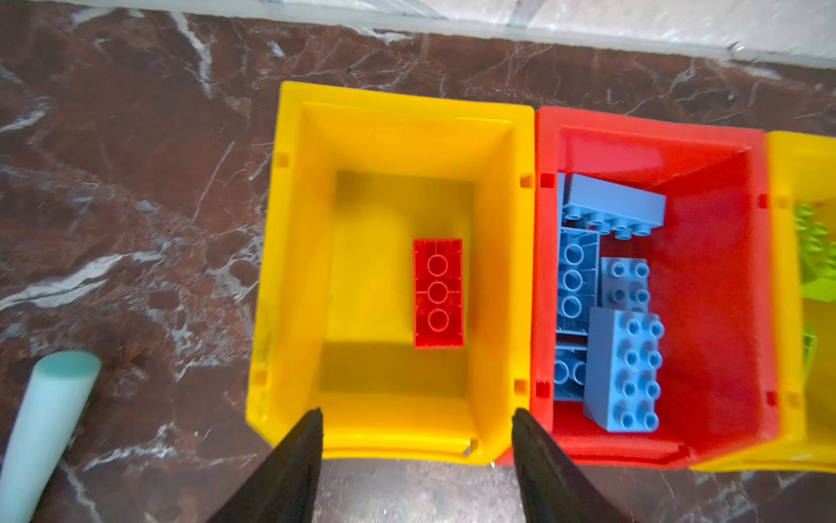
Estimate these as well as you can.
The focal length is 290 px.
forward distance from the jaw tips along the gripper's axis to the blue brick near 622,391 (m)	0.050
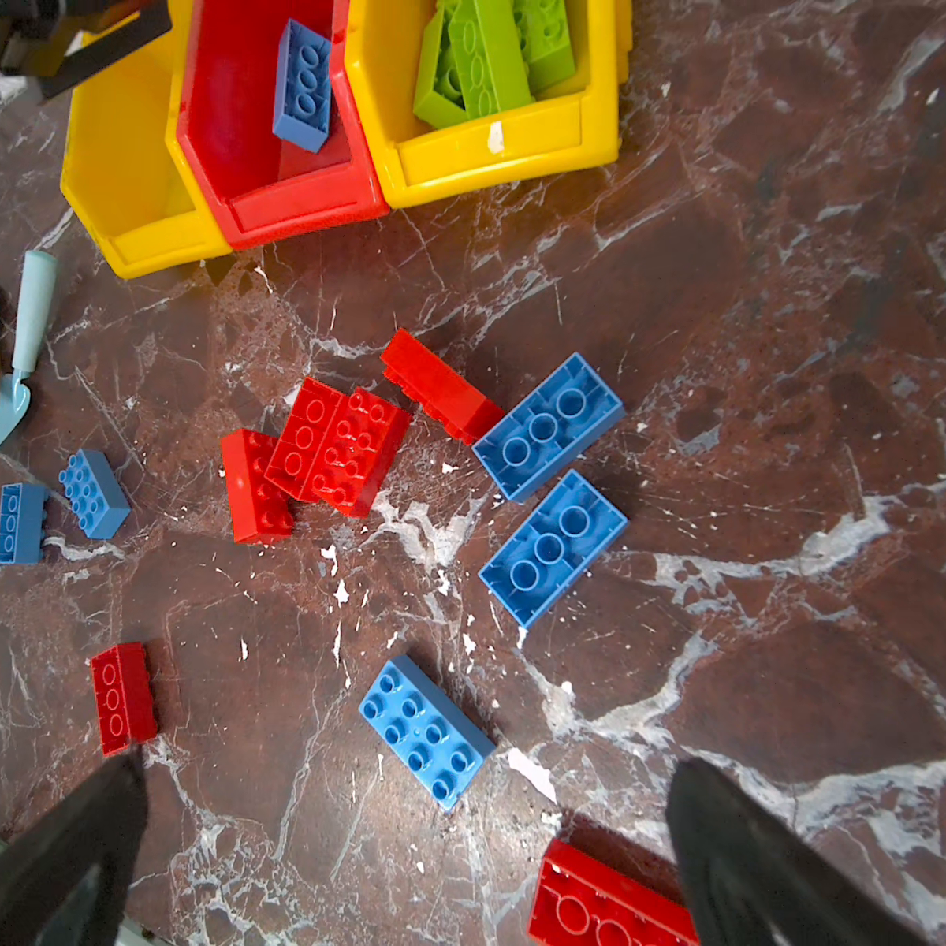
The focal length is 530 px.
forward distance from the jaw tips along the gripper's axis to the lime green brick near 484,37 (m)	0.258
